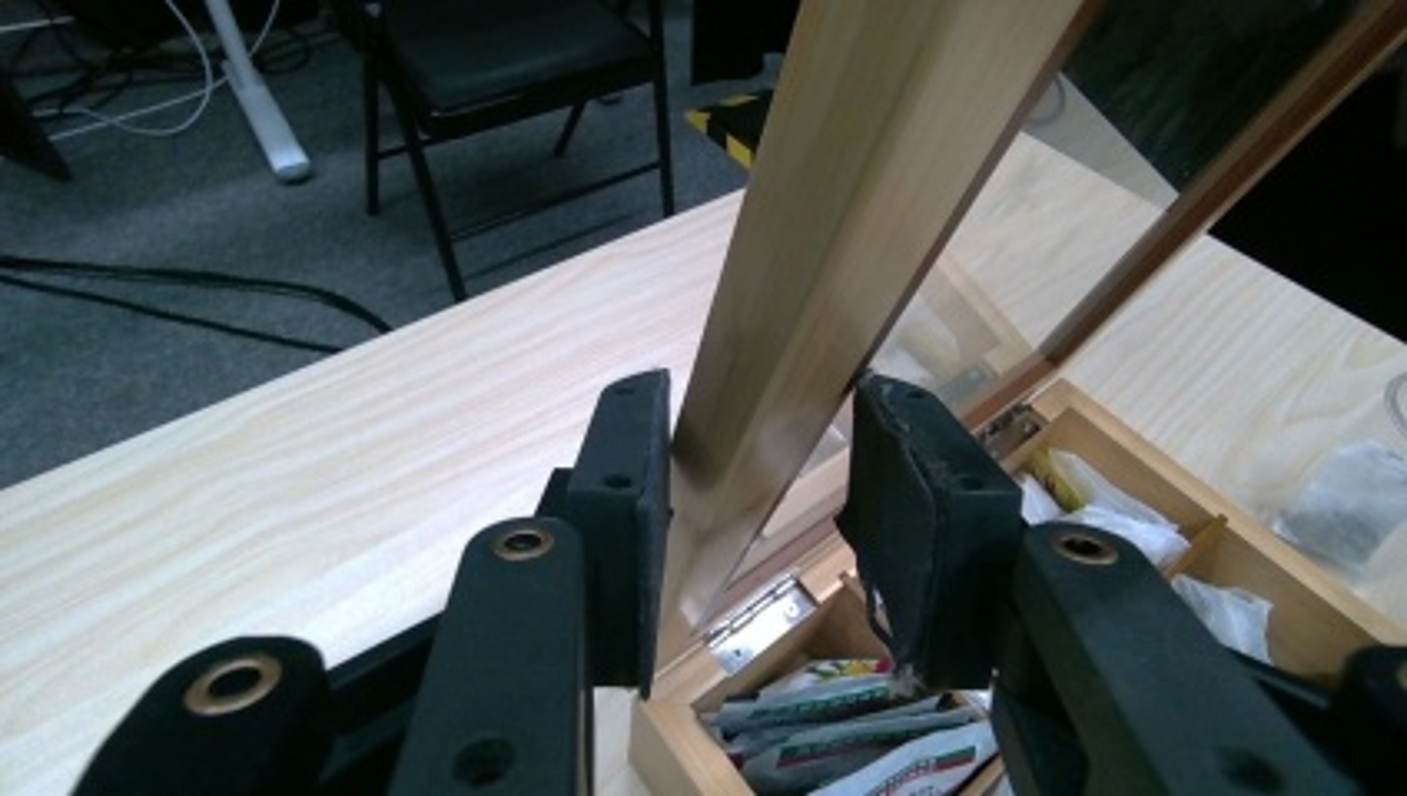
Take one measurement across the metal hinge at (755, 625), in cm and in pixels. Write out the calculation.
Physical span ≈ 3.5 cm
Edges: (717, 655), (801, 590)
Span in the image = √((801 - 717)² + (655 - 590)²) = 106 px
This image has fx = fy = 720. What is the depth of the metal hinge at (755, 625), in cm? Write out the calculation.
Depth = focal length × physical span / span in the image = 720 × 3.5 / 106 = 23.8 cm
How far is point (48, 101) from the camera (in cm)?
154.4
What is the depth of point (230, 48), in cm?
153.3
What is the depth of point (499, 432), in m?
0.359
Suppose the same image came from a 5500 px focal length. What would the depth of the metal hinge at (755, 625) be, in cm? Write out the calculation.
Depth = focal length × physical span / span in the image = 5500 × 3.5 / 106 = 181.6 cm
